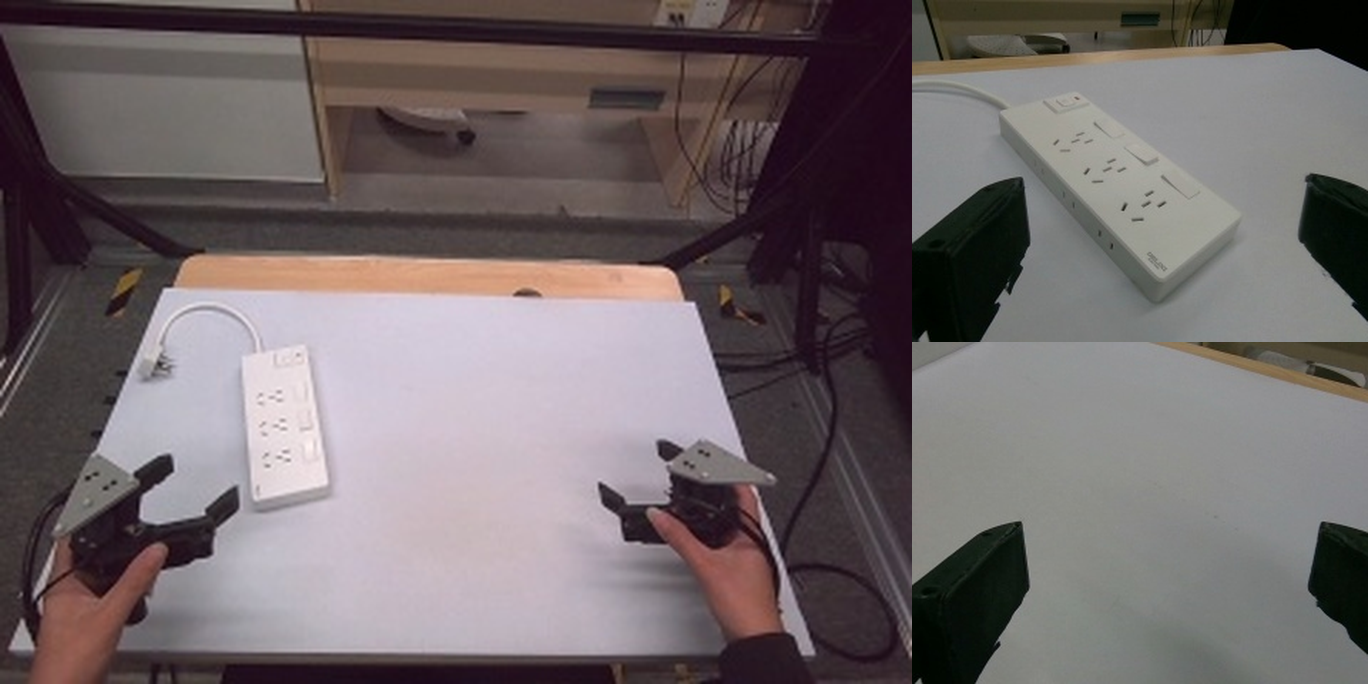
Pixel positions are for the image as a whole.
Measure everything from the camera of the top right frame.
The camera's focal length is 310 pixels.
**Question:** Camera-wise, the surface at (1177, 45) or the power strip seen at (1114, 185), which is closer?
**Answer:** The power strip seen at (1114, 185)

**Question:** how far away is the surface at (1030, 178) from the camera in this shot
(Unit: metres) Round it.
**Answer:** 0.25 m

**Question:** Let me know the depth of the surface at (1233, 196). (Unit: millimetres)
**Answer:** 272 mm

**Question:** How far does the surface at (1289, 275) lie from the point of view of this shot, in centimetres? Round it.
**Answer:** 21 cm

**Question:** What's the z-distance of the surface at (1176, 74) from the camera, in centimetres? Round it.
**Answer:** 46 cm

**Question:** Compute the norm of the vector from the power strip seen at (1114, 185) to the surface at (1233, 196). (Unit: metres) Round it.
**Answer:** 0.11 m

